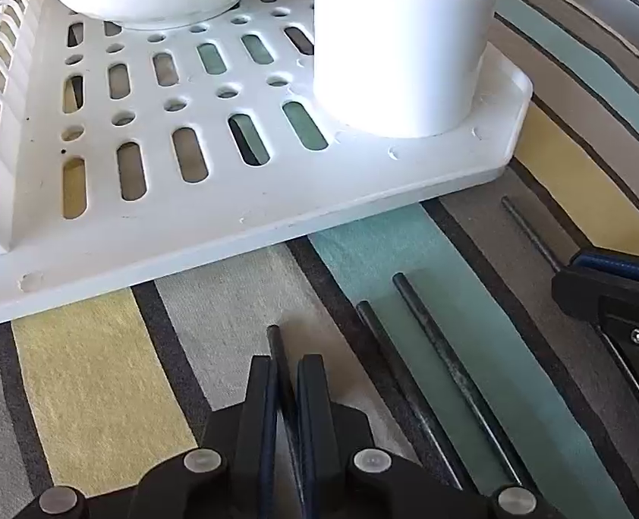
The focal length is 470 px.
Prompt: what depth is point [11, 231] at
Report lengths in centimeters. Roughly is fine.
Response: Approx. 14 centimeters

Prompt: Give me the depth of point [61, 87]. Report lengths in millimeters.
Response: Approx. 188 millimeters

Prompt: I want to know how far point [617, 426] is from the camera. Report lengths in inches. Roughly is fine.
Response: Approx. 5 inches

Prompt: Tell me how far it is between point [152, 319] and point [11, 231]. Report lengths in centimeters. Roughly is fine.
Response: Approx. 6 centimeters

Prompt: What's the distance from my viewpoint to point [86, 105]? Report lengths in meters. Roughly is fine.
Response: Approx. 0.18 meters

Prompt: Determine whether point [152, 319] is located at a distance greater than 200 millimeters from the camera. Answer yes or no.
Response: No

